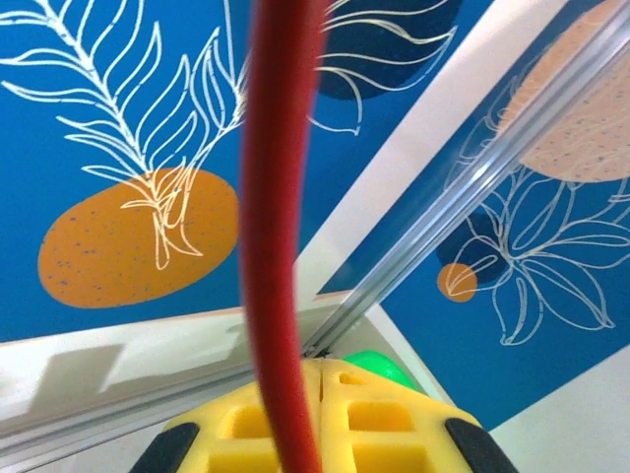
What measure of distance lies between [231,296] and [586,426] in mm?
474

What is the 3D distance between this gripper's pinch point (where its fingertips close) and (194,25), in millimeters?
198

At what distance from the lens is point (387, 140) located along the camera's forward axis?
0.393 m

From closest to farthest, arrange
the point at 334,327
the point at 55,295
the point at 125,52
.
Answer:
the point at 125,52 → the point at 55,295 → the point at 334,327

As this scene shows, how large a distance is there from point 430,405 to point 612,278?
0.531 meters

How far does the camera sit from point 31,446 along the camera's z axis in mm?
385

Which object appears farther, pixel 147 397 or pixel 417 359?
pixel 417 359

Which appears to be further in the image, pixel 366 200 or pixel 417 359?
pixel 417 359

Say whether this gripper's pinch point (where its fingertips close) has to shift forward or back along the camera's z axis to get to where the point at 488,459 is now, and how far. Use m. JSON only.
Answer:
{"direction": "back", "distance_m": 0.040}

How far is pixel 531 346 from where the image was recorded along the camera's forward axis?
52.8cm

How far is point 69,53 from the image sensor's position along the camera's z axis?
185 millimetres

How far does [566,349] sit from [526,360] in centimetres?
5.3

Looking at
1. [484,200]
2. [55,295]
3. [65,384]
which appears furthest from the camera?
[484,200]

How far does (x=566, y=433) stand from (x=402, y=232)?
34.1 centimetres

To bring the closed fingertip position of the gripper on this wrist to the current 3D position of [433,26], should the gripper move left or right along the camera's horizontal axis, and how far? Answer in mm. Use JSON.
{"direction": "right", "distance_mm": 94}

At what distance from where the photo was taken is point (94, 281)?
308 millimetres

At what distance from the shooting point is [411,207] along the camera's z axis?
21.69 inches

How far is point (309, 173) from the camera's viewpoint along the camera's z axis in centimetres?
36.1

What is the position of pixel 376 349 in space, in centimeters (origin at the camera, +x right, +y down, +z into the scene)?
(10.8, 20.1, 68.6)

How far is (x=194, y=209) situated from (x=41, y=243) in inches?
4.13

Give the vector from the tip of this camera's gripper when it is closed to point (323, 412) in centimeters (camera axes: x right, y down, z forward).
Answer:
(0.0, -0.4, -2.7)

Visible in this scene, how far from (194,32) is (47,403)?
16.06 inches

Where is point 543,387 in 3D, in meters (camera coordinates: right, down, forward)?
(0.308, 0.205, 0.517)

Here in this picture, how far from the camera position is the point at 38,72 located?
18.4 centimetres

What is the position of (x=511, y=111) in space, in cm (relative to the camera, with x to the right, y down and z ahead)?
(25.3, -16.0, 49.7)

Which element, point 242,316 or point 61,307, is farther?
point 242,316

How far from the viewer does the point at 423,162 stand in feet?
1.544
